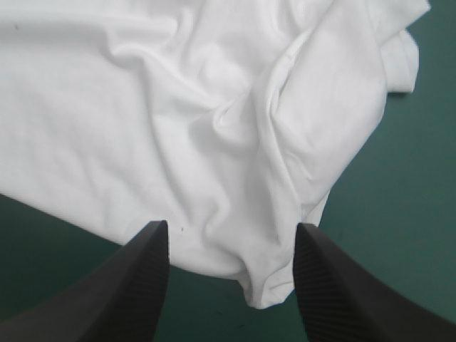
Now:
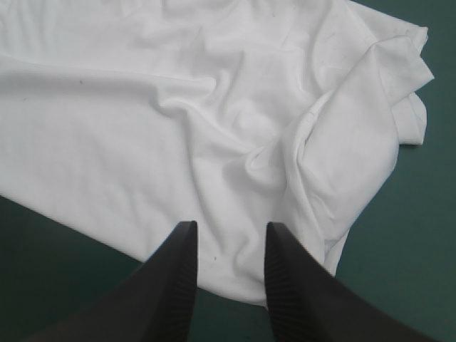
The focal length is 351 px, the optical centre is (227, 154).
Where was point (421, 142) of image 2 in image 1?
[411, 90]
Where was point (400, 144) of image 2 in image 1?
[388, 93]
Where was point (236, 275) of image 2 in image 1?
[206, 245]
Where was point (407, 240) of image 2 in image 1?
[395, 200]
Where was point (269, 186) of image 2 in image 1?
[240, 145]
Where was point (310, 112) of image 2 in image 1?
[286, 56]
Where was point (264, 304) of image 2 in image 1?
[237, 278]
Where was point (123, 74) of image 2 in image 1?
[66, 17]
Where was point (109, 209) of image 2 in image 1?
[59, 177]
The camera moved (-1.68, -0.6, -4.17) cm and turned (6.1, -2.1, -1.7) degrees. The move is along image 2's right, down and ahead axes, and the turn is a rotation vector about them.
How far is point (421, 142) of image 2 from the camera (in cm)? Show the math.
Match in image 1: (411, 90)
Lens distortion: small
With the camera's turn undone = (411, 90) rotated by (-6.1, 2.1, 1.7) degrees = (427, 133)
Shift in y = 133 − 142 = -9 px, too small to triangulate
Estimated depth ≈ 30.2 cm
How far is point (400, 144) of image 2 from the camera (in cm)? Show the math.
Match in image 1: (388, 93)
Lens distortion: small
With the camera's turn undone = (388, 93) rotated by (-6.1, 2.1, 1.7) degrees = (403, 135)
Shift in y = 135 − 144 = -9 px, too small to triangulate
Estimated depth ≈ 30.9 cm
